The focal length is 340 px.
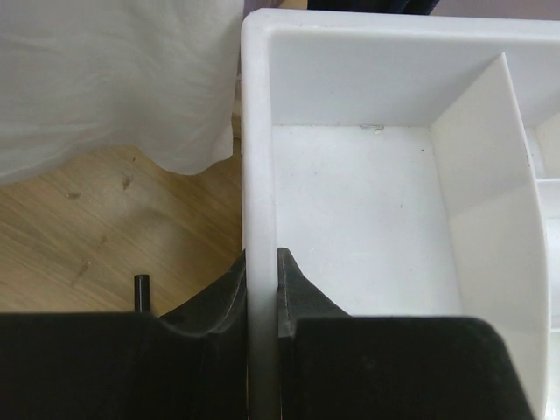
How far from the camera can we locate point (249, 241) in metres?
0.11

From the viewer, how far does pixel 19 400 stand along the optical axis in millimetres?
29

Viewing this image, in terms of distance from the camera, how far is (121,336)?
0.03m

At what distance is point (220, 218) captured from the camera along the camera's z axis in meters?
0.36

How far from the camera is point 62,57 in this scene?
0.394ft

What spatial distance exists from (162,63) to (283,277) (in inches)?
3.79

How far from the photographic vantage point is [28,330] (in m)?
0.03

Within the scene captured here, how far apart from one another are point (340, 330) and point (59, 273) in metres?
0.34

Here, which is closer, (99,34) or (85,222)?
(99,34)

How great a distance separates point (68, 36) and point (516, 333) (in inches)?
9.04

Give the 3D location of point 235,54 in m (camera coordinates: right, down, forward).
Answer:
(-0.019, -0.065, 0.139)

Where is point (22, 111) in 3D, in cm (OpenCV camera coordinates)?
(-10.3, -4.1, 13.4)

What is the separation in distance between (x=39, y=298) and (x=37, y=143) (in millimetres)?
198

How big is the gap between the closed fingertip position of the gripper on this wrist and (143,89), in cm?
9.3

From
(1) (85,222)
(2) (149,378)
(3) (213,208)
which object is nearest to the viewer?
(2) (149,378)

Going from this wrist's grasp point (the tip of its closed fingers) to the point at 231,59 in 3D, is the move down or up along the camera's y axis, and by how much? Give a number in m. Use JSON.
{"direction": "up", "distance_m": 0.082}

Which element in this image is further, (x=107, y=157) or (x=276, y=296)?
(x=107, y=157)

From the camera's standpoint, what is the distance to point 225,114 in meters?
0.18

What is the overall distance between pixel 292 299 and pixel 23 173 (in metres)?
0.16

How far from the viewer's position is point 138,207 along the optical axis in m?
0.33

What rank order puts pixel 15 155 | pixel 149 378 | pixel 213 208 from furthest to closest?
pixel 213 208
pixel 15 155
pixel 149 378

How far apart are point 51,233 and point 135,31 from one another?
0.25 meters

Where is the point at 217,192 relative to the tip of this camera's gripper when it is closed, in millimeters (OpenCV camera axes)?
(-62, -41, 213)

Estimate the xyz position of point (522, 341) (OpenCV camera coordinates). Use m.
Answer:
(0.119, 0.063, 0.168)

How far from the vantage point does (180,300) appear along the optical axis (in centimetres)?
33.3

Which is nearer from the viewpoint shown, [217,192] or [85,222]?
[85,222]

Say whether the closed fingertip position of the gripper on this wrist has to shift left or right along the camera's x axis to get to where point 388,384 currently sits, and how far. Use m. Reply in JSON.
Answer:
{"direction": "right", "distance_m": 0.016}
